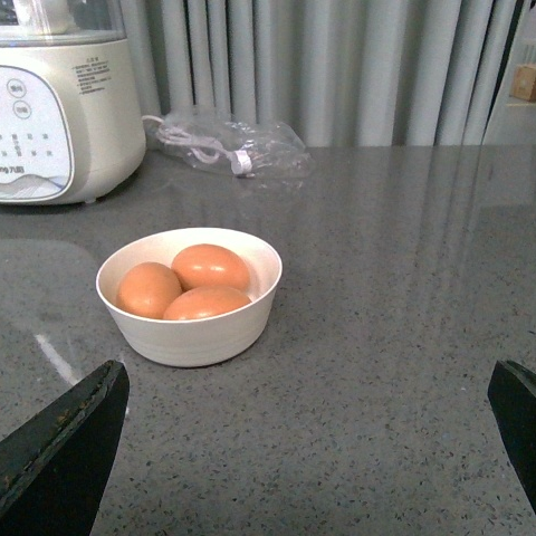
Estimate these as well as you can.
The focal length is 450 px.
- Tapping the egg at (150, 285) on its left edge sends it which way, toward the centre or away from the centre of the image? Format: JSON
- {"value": "toward the centre"}
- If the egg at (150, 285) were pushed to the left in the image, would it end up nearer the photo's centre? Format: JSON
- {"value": "no"}
